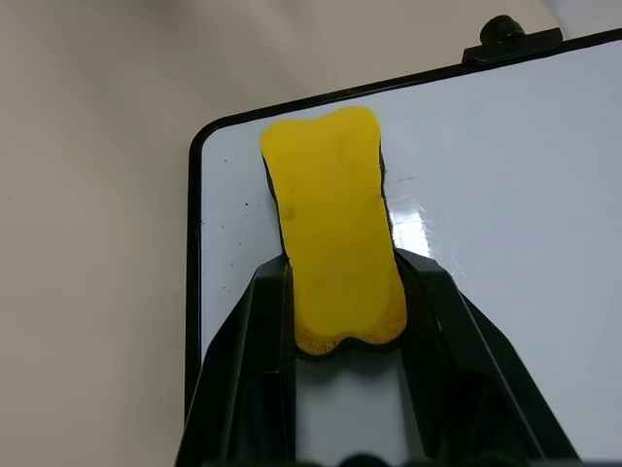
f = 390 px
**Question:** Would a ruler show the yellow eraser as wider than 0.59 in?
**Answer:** Yes.

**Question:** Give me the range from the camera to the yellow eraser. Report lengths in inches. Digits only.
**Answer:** 4.0

